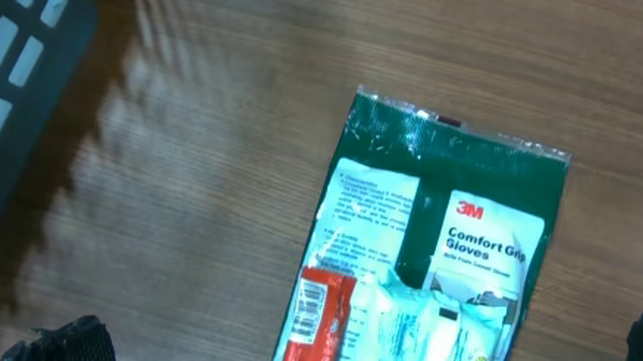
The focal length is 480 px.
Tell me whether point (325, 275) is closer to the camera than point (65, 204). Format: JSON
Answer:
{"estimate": true}
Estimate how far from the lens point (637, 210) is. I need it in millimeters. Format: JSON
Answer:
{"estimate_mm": 278}
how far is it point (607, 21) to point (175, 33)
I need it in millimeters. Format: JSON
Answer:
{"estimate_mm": 289}
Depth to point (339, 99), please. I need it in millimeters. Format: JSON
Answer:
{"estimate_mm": 307}
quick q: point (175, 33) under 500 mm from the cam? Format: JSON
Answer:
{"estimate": true}
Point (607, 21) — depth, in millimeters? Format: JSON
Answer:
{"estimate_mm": 298}
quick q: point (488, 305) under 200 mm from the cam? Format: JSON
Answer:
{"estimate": false}
